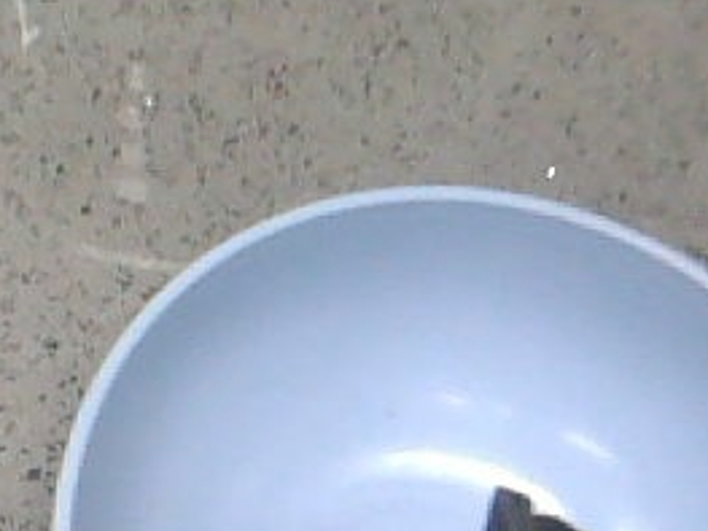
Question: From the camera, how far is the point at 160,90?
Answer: 31.5 cm

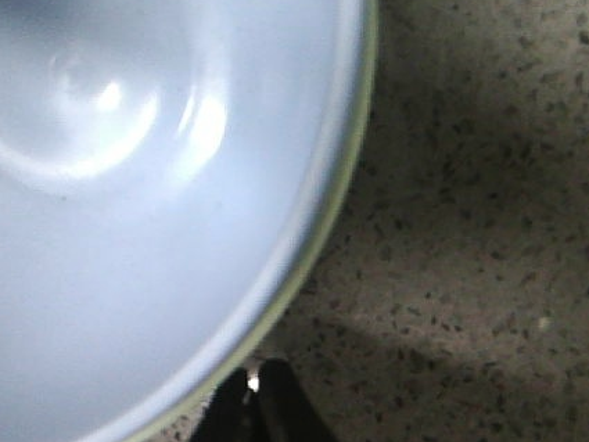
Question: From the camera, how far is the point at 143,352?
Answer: 11.7 cm

